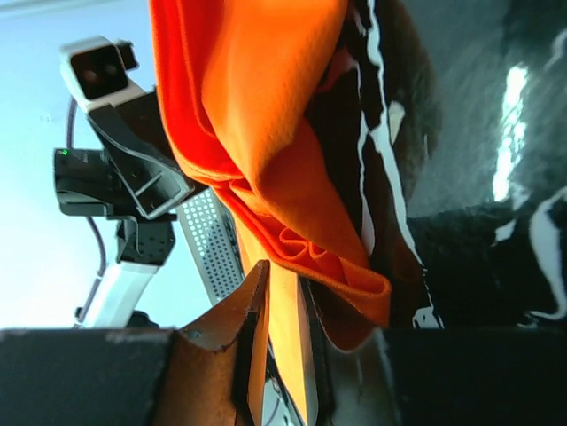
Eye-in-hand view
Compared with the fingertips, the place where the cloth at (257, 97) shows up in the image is higher.
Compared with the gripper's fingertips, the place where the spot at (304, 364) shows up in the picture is lower.
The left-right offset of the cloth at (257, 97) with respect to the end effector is 5 mm left.
